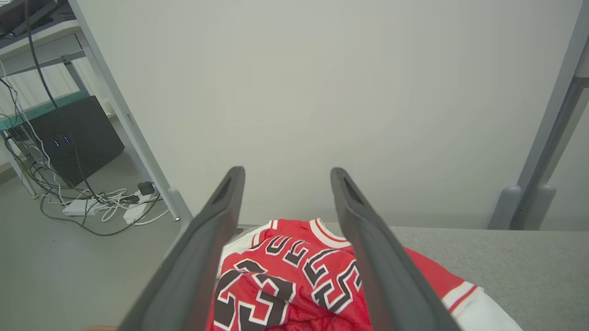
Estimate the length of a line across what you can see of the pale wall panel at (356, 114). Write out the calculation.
Physical size ≈ 103.0 cm
Endpoints: (133, 114), (542, 114)
Size in the image = 542 - 133 = 409 px
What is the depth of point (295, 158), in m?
0.628
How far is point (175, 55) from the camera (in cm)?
55.2
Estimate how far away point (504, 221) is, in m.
0.566
